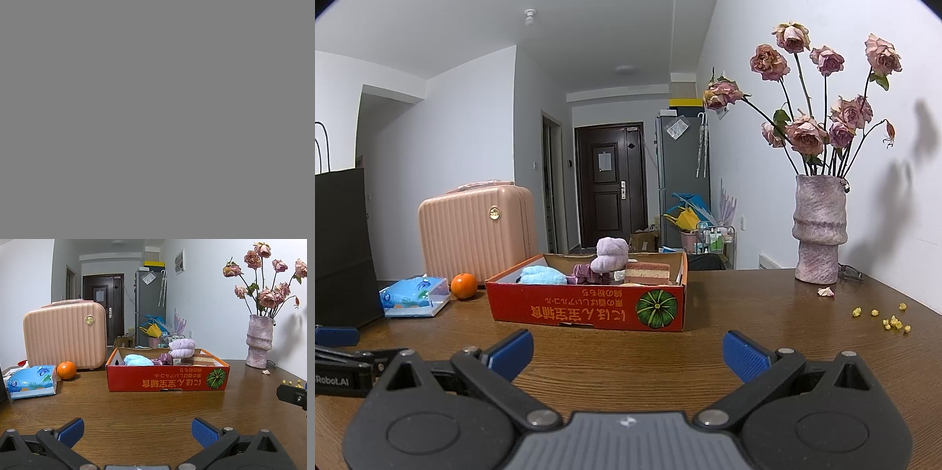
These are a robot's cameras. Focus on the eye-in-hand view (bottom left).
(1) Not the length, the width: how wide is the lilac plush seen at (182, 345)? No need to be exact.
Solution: 52 mm or so.
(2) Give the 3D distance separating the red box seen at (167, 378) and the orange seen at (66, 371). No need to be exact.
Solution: Straight line: 299 mm.
